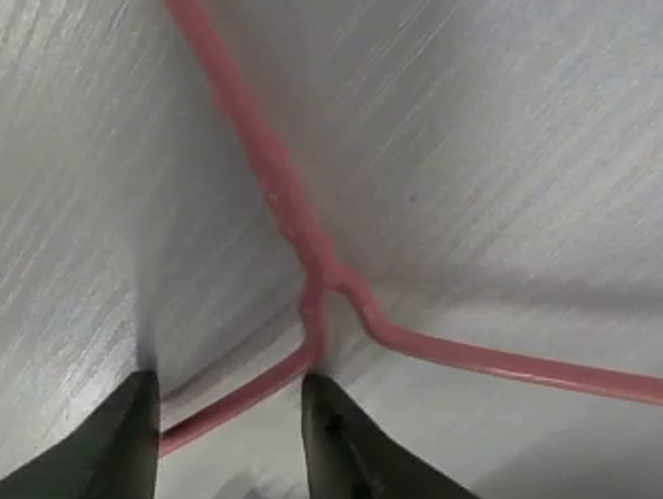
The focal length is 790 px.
**what is distance of point (651, 135) to the camera
A: 73 mm B: 113 mm**
B: 113 mm

**If I'm looking through this camera, how far away is point (432, 27)?
A: 101 mm B: 163 mm**
A: 101 mm

**Compute the depth of point (334, 198) in camera coordinates.
A: 73 mm B: 308 mm C: 118 mm D: 190 mm**
C: 118 mm

**Let me know the depth of point (133, 419).
A: 110 mm B: 207 mm**
A: 110 mm

**For this image, determine the depth of point (453, 451).
A: 159 mm B: 75 mm**
A: 159 mm

**Find the distance between point (135, 461) and the camera.
A: 16 mm B: 30 mm C: 56 mm D: 104 mm**
D: 104 mm

**Checking: how far is point (334, 198) from point (432, 27)?
A: 29 mm B: 103 mm C: 54 mm**
A: 29 mm

**What's the z-distance of point (3, 117) from the camera?
A: 65 mm B: 107 mm**
B: 107 mm

